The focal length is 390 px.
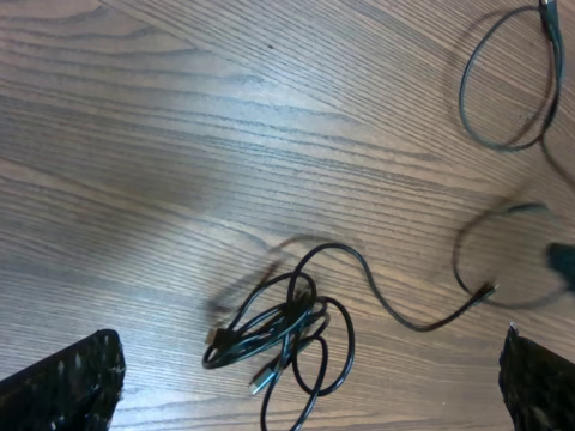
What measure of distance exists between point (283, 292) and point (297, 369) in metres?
0.08

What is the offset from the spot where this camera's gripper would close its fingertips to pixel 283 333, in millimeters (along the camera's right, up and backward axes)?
(-10, -71, -251)

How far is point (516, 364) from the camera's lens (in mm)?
85

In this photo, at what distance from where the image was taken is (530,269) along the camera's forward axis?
1.443ft

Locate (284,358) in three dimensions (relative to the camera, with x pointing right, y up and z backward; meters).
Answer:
(-0.002, -0.135, -0.369)

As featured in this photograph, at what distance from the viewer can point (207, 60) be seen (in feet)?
0.98

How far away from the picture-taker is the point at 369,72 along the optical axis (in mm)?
334

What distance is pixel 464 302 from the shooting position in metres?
0.42

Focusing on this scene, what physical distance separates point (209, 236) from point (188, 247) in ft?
0.06

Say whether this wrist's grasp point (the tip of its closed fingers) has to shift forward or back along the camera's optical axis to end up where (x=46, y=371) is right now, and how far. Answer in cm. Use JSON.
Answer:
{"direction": "back", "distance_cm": 2.1}

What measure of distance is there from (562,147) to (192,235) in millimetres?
405

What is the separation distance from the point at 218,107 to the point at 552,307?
46.6 centimetres

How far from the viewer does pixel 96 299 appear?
0.32 m

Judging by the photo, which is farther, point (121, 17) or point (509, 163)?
point (509, 163)

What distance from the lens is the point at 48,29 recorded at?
27.1cm

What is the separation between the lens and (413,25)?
33.4cm

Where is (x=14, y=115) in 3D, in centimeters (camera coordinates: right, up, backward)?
(-18.5, 6.8, -27.8)

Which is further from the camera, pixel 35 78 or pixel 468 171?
pixel 468 171

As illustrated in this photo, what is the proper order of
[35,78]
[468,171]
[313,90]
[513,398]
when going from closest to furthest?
[513,398], [35,78], [313,90], [468,171]

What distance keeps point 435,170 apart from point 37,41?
336 mm

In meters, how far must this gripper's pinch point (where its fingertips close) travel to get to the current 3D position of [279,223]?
0.25

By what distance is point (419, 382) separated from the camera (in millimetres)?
434

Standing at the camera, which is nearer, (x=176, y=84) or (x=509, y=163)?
(x=176, y=84)

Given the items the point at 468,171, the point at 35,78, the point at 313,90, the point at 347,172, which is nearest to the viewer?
the point at 35,78

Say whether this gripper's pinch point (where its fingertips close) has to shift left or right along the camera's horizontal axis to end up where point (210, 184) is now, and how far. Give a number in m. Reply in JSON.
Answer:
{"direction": "left", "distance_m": 0.068}

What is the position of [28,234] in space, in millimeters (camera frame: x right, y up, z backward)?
(-188, -14, -297)

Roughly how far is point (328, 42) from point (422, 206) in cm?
17.8
